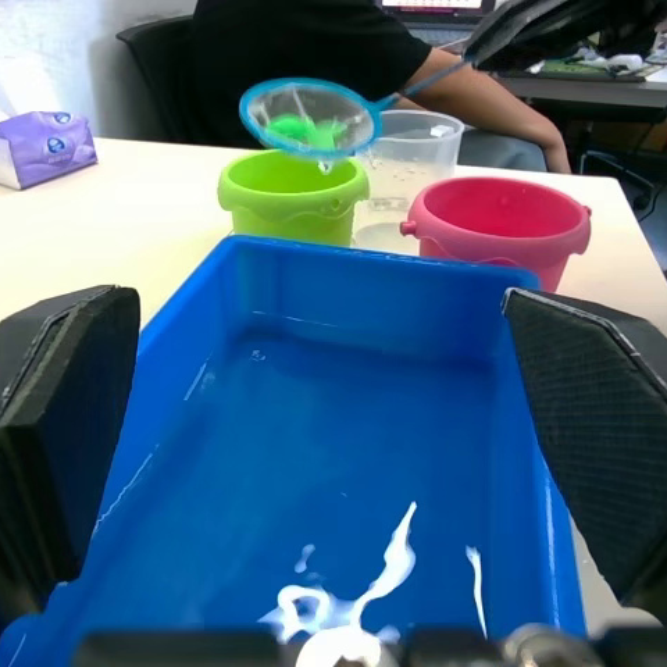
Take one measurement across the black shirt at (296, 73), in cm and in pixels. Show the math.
Actual span ~ 39.0 cm
Edge pixels: (188, 73), (414, 73)
Span in the image = 414 - 188 = 226 px
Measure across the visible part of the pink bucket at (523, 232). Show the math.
Actual span ~ 10.8 cm
Edge pixels: (414, 202), (584, 249)
Span in the image = sqrt((584 - 414)**2 + (249 - 202)**2) = 176 px
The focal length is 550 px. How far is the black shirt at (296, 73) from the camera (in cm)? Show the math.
Depth = focal length * actual span / span in the image = 550 * 39.0 / 226 = 94.9 cm
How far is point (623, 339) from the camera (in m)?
0.07
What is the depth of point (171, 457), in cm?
28.9
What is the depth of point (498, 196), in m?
0.39
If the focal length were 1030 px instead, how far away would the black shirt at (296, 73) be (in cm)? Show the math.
Depth = focal length * actual span / span in the image = 1030 * 39.0 / 226 = 177.7 cm
